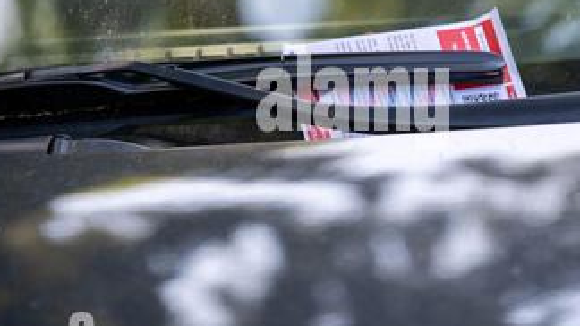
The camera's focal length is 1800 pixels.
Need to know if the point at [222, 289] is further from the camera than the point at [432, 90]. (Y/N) N
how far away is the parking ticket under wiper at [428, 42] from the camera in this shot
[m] 1.53 metres
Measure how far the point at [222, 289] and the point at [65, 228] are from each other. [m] 0.13 metres
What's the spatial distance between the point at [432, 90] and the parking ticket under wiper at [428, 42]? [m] 0.07 metres
